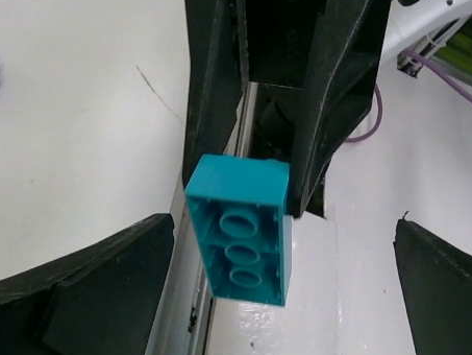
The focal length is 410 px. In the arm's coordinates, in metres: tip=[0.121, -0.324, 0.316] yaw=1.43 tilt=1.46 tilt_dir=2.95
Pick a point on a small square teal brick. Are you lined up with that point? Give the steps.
Small square teal brick: pixel (237, 195)
Spot straight below the gripper: (281, 227)
Gap right in the image ≈ -0.022 m
Gap up in the image ≈ -0.001 m
Image right, in the arm's axes = (cos(yaw), sin(yaw)) = (cos(1.43), sin(1.43)) = (0.140, 0.990)
Image up, in the arm's axes = (-sin(yaw), cos(yaw)) = (-0.990, 0.140)
Move = gap right · image right + gap up · image up = -0.022 · (0.140, 0.990) + (-0.001) · (-0.990, 0.140) = (-0.002, -0.022) m
Goal = tip + move = (0.121, -0.324) + (-0.002, -0.022) = (0.119, -0.346) m
Distance to move = √((-0.002)² + (-0.022)²) = 0.022 m
Lined up (within 0.02 m)? 0.022 ≥ 0.02, so no
